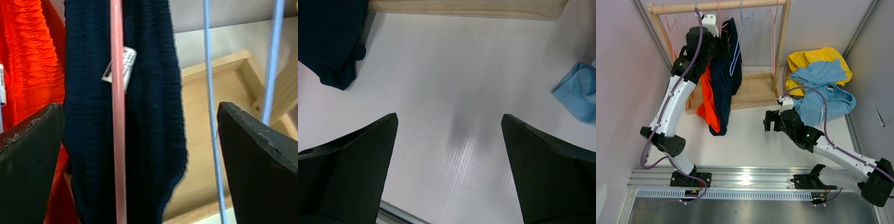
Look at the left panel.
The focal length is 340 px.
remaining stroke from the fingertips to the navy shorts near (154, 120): 3.5 cm.
